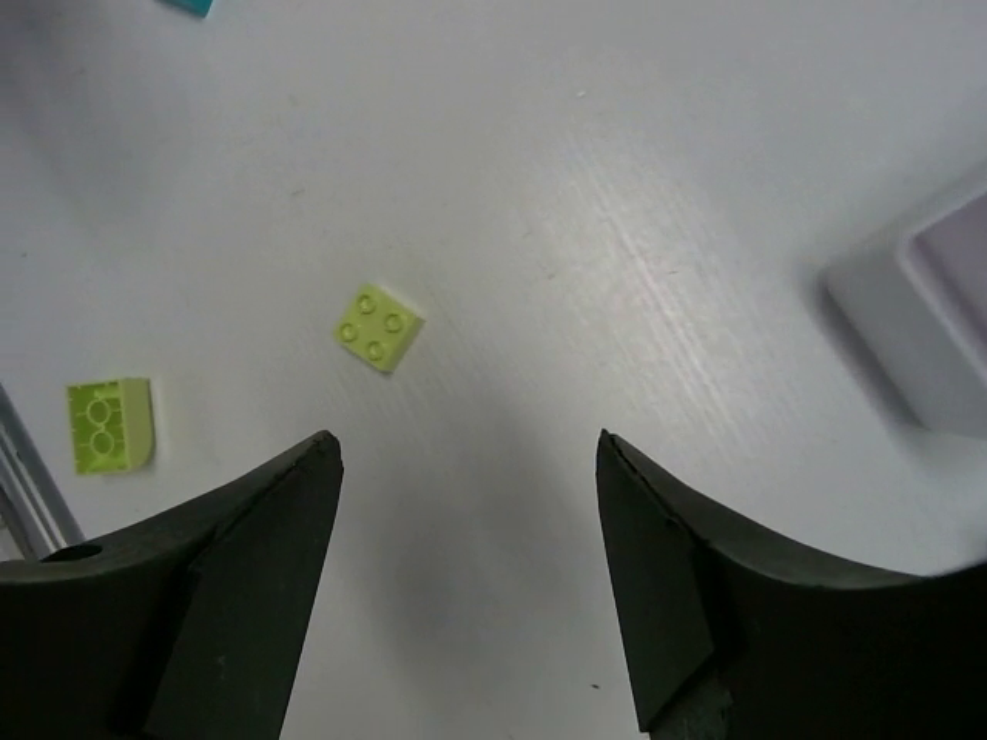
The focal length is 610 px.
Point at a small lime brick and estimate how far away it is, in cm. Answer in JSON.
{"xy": [380, 329], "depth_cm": 28.9}
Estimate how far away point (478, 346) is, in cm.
30.3
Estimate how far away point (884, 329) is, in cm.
25.1
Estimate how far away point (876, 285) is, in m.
0.24
